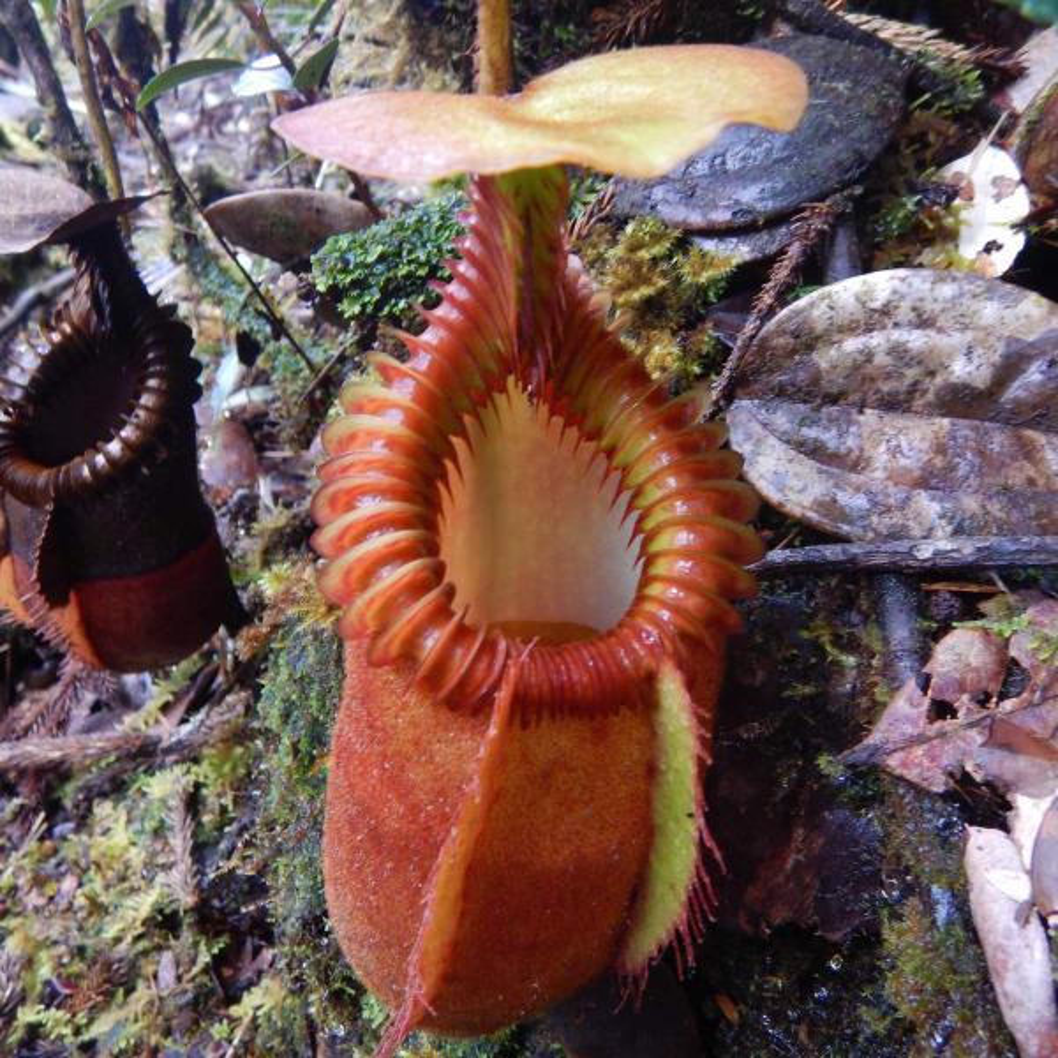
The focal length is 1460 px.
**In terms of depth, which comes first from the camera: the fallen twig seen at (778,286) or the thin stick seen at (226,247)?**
the fallen twig

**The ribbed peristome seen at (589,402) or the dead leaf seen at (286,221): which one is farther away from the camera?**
the dead leaf

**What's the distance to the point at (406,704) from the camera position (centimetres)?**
~30.2 cm

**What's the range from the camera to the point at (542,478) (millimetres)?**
~360 mm

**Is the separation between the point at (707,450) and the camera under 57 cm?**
yes

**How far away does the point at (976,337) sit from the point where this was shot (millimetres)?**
~351 mm

